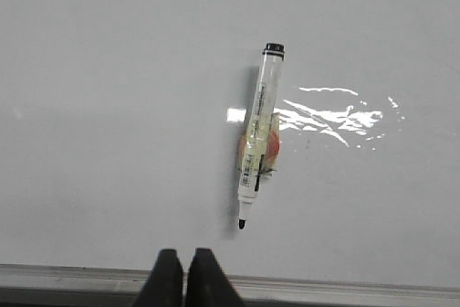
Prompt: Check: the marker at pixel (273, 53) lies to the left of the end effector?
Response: No.

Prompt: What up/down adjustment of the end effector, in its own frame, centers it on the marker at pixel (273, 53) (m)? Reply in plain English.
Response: The up/down offset of the marker at pixel (273, 53) from the tool axis, in gripper coordinates, is 0.026 meters up.

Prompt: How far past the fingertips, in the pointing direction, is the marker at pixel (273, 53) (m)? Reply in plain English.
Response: The axial distance from the jaws to the marker at pixel (273, 53) is 0.228 meters.

